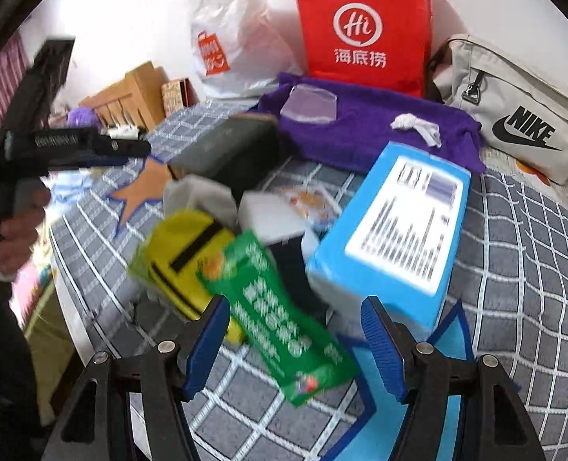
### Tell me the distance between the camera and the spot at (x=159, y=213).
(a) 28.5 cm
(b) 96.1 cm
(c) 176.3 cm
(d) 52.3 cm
a

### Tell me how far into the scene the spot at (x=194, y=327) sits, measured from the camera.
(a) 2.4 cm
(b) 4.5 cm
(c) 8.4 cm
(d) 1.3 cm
c

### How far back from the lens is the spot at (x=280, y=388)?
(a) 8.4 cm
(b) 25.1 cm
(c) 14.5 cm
c

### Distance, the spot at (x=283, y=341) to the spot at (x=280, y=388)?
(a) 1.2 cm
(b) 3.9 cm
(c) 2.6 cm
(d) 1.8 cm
b

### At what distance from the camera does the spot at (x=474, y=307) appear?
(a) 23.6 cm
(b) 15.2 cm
b

